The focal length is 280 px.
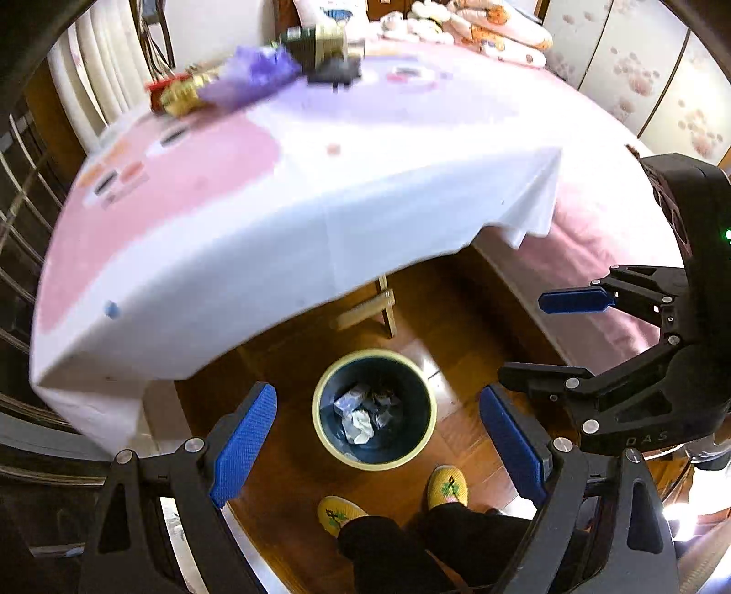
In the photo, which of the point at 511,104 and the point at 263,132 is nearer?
the point at 263,132

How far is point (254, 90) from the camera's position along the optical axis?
9.69 inches

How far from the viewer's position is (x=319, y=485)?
637 millimetres

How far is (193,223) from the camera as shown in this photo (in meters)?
0.174

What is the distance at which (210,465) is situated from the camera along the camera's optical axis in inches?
2.49

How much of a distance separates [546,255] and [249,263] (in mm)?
509

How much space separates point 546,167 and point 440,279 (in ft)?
2.180

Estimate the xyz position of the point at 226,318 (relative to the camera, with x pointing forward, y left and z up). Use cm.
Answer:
(23.8, 14.0, -0.8)

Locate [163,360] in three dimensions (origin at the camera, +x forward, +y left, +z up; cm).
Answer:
(23.1, 22.4, -5.3)

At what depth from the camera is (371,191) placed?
20.7 centimetres

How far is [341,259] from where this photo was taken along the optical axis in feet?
0.851

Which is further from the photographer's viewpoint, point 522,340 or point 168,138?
point 522,340

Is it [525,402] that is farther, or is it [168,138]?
[525,402]

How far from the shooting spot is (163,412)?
0.505 metres

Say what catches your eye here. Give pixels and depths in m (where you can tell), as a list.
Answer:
- dark bottle (319,41)
- purple bag (256,76)
- round bin (327,439): 0.475 m

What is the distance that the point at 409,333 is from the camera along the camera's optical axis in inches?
33.63

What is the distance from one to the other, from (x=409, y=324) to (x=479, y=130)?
665 mm

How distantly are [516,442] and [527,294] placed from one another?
0.587m
